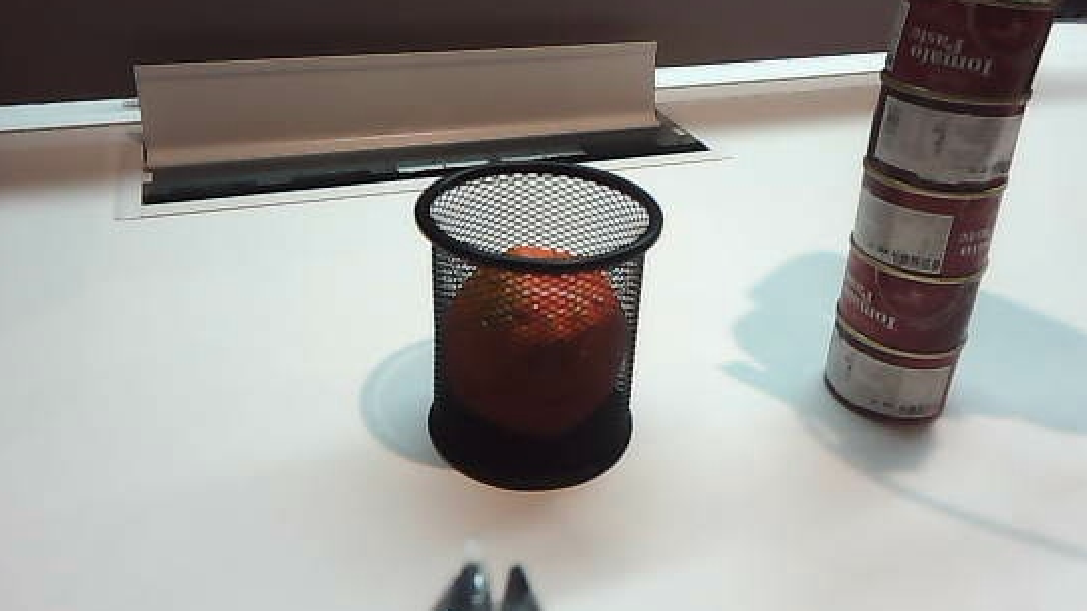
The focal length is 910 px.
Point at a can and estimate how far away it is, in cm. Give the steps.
Pixel: (971, 37)
Opposite edges: (900, 18), (1041, 50)
Span in the image = √((1041 - 900)² + (50 - 18)²) = 145 px
Actual span ≈ 4.8 cm
Depth = focal length · actual span / span in the image = 910 · 4.8 / 145 = 30.1 cm
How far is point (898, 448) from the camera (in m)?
0.374
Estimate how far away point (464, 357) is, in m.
0.332
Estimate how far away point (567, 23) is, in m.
0.720
